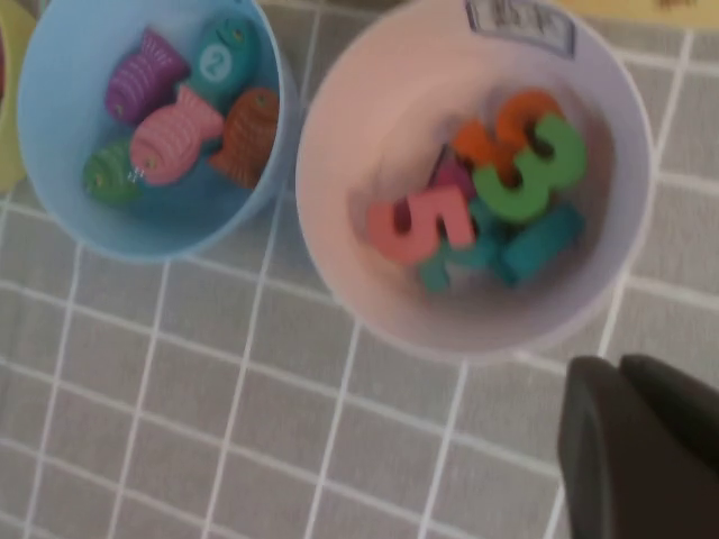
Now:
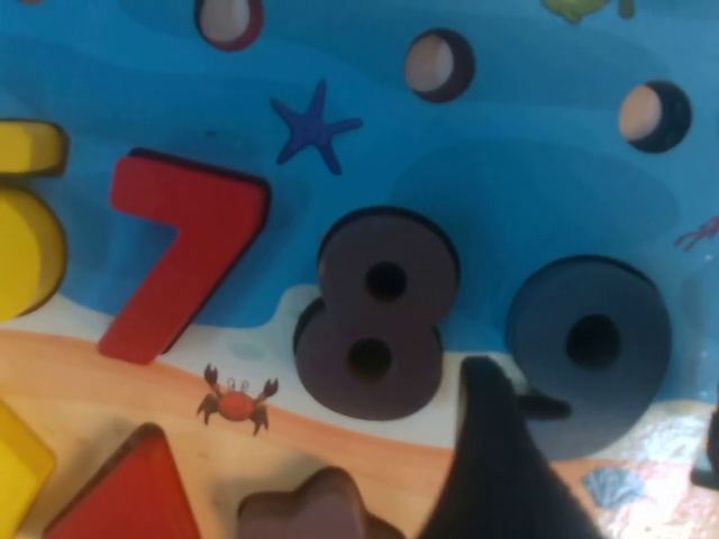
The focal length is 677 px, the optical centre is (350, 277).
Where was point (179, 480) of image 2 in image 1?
out of view
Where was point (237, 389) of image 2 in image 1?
out of view
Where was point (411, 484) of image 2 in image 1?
out of view
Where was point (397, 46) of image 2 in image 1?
out of view
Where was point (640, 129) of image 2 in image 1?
out of view
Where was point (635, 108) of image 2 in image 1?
out of view
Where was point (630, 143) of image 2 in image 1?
out of view
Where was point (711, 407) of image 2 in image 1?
out of view
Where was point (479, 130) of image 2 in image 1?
out of view
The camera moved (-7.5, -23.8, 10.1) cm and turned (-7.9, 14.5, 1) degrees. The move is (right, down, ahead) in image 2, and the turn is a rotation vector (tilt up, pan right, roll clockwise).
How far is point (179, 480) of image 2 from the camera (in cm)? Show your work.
In image 1: out of view, so can't triangulate
Depth by eye ≈ 14.1 cm
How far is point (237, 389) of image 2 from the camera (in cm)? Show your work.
In image 1: out of view, so can't triangulate
Depth by eye ≈ 13.7 cm
